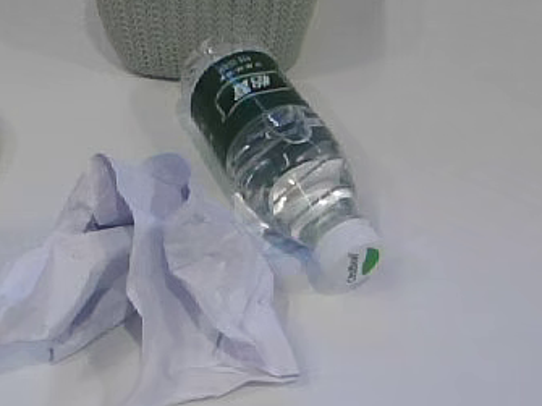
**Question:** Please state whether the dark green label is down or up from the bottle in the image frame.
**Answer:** up

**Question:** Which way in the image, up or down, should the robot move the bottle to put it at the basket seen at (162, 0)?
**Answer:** up

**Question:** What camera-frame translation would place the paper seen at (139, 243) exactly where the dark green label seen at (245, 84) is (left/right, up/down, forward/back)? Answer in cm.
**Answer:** 5.4 to the right, 9.4 up, 7.9 forward

